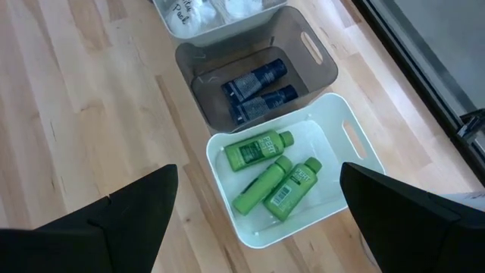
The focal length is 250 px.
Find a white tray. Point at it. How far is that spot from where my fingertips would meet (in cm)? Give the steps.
Where the fingertips would meet: pixel (265, 177), depth ≈ 10.9 cm
White tray: pixel (314, 123), depth ≈ 39.4 cm
Ahead = object depth - fingertip depth = 39.4 - 10.9 = 28.5 cm
Right of the fingertips ≈ 10.5 cm
Down from the fingertips ≈ -3.7 cm
Straight-line distance = √(ahead² + right² + down²) = √(28.5² + 10.5² + (-3.7)²) = 30.6 cm
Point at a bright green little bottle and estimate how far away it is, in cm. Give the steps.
Location: (263, 147)
Opposite edges: (228, 160), (292, 136)
Span in pixels = √((292 - 228)² + (160 - 136)²) = 68 px
Real span ≈ 10.0 cm
Depth = focal length × real span / span in pixels = 250 × 10.0 / 68 = 36.8 cm
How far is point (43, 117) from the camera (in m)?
0.37
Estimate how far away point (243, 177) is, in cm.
35.8
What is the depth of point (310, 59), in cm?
38.1
